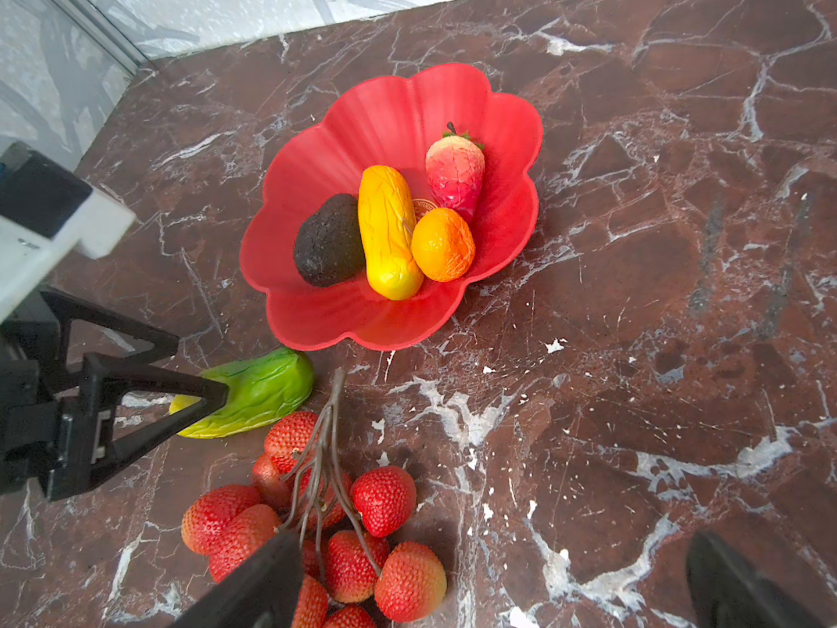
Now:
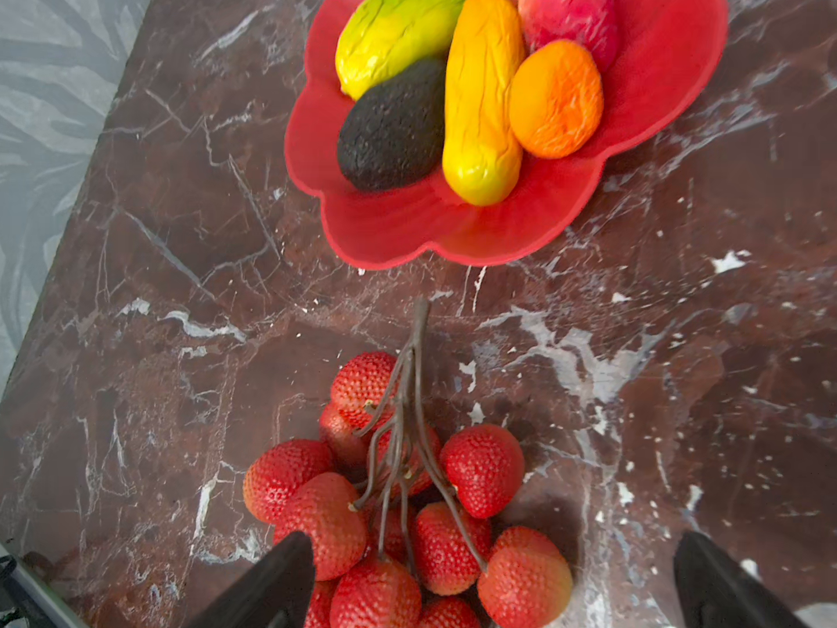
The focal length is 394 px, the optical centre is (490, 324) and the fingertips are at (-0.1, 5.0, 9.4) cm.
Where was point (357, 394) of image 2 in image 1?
[287, 443]
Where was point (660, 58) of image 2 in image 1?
[508, 220]
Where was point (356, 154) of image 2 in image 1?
[305, 257]
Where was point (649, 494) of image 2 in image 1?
[503, 510]
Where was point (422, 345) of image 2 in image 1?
[339, 403]
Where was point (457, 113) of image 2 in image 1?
[372, 240]
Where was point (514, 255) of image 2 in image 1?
[414, 340]
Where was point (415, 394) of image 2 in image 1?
[331, 439]
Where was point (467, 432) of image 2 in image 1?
[372, 471]
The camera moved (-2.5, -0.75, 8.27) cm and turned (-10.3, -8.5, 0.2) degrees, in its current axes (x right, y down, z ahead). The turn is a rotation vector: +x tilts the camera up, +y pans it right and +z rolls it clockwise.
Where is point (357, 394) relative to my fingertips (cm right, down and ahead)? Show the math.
Same point in image 1: (287, 443)
Lens distortion: small, but non-square pixels can throw off triangulation
Depth ≈ 18.6 cm
Right of the camera ≈ -6.3 cm
Down from the camera ≈ 3.1 cm
From the fingertips = (right, down, depth) − fingertips = (-6.3, 3.1, 18.6) − (-0.1, 5.0, 9.4) = (-6.2, -1.9, 9.2) cm
Would the fingertips close on that exact spot? no
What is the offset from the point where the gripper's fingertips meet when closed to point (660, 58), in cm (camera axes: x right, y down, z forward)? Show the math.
Same point in image 1: (508, 220)
Lens distortion: small
Without the rotation = (508, 220) rotated by (10.3, 8.5, -0.2) degrees = (570, 136)
Disparity in x = 570 − 660 = -90 px
Pixels from centre = 570 − 490 = 80 px
Depth = (focal length × move right − pixels from centre × move ahead) / disparity = (394 × (-2.5) − 80 × 8.27) / (-90) = (-985 − 661.6) / (-90) = -1646.6 / (-90) = 18.3 cm
Right of the camera ≈ 7.9 cm
Down from the camera ≈ -11.6 cm
From the fingertips = (right, down, depth) − fingertips = (7.9, -11.6, 18.3) − (-0.1, 5.0, 9.4) = (8.0, -16.6, 8.9) cm
Would the fingertips close on that exact spot? no
